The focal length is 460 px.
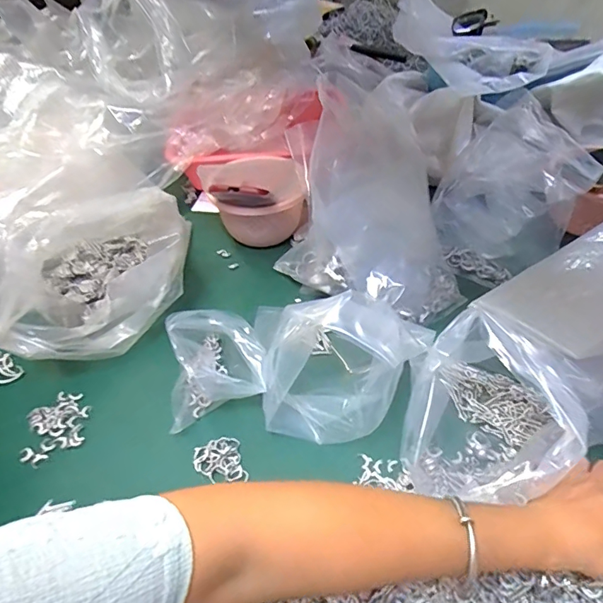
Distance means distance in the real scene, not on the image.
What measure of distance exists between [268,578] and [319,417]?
0.717 feet

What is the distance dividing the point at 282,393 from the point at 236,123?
0.50 m

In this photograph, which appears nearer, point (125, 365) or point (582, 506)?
point (582, 506)

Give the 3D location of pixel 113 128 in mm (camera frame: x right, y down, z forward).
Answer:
(-275, -253, 677)

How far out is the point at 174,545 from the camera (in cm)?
23.0

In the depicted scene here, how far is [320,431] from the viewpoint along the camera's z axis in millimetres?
469

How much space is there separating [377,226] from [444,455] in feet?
0.88

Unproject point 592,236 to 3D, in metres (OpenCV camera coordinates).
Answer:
(0.322, -0.072, 0.511)

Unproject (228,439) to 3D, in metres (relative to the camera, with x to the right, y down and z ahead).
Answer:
(-0.073, 0.138, 0.463)

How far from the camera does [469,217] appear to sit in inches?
26.56

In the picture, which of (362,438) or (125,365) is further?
(125,365)

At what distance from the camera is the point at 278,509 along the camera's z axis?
26.3cm

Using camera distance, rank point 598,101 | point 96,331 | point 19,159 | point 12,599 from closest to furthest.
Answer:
point 12,599, point 96,331, point 19,159, point 598,101

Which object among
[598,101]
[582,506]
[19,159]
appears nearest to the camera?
[582,506]

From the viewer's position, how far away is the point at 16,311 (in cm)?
46.7

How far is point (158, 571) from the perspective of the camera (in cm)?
21.9

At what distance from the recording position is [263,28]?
80.9cm

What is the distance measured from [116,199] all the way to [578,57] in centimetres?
68.1

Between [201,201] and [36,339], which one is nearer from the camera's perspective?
[36,339]

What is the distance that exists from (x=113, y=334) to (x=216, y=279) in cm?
17.4

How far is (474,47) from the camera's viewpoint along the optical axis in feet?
2.43

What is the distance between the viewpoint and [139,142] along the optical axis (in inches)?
26.89

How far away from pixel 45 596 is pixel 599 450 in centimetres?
45.3
